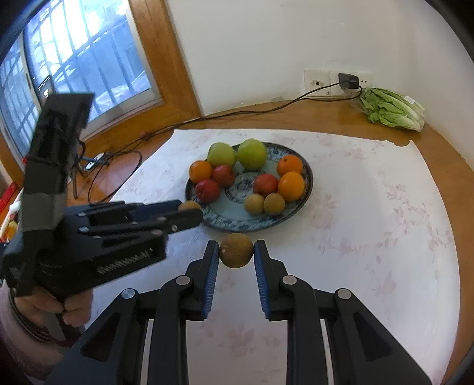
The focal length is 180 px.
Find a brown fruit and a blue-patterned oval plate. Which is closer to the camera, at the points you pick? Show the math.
Brown fruit: pixel (236, 250), depth ~ 11.5 cm
Blue-patterned oval plate: pixel (226, 214), depth ~ 22.8 cm
Comparison: 11.5 < 22.8
Closer: brown fruit
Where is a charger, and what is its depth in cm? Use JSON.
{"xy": [348, 80], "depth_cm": 36.4}
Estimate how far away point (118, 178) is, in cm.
39.1
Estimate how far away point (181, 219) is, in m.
0.152
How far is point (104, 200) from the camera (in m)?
0.340
